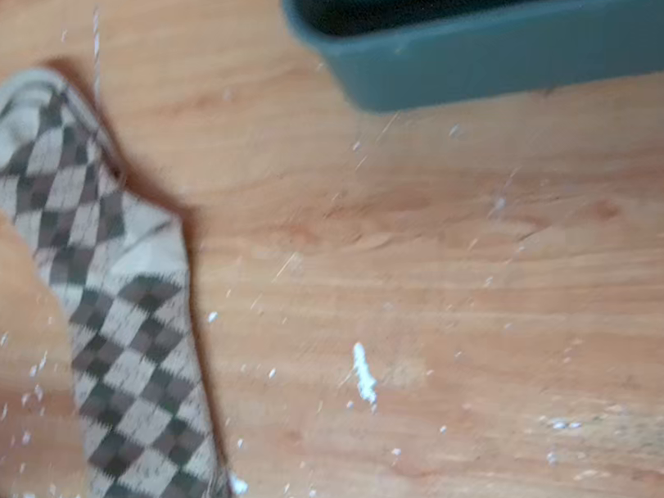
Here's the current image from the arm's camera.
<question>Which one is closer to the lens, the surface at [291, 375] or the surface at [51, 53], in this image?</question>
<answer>The surface at [291, 375] sits closer.</answer>
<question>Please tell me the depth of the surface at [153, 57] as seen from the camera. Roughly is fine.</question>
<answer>I'd say 0.36 m.</answer>
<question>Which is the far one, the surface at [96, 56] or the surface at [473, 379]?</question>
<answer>I think the surface at [96, 56].</answer>
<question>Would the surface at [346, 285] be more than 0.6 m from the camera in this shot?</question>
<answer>no</answer>
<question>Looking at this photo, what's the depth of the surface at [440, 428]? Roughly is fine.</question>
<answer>It's roughly 0.27 m from the lens.</answer>
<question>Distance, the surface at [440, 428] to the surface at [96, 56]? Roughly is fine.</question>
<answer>Best guess: 0.31 m.</answer>
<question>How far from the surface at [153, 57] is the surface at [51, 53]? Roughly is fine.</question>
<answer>0.08 m or so.</answer>
